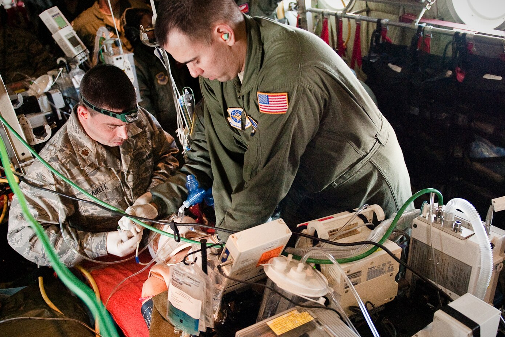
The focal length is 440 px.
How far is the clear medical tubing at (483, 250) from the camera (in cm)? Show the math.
Endpoints: (449, 200), (484, 297)
Actual span ~ 33.3 cm
Apparent span = sqrt((484 - 449)**2 + (297 - 200)**2) = 103 px
Depth = focal length * actual span / apparent span = 440 * 33.3 / 103 = 142.3 cm
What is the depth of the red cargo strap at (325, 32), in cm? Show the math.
Endpoints: (325, 15), (327, 44)
Actual span ~ 38.1 cm
Apparent span = sqrt((327 - 325)**2 + (44 - 15)**2) = 29 px
Depth = focal length * actual span / apparent span = 440 * 38.1 / 29 = 578.1 cm
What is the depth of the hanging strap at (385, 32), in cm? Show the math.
Endpoints: (379, 18), (388, 42)
Actual span ~ 28.8 cm
Apparent span = sqrt((388 - 379)**2 + (42 - 18)**2) = 26 px
Depth = focal length * actual span / apparent span = 440 * 28.8 / 26 = 487.4 cm
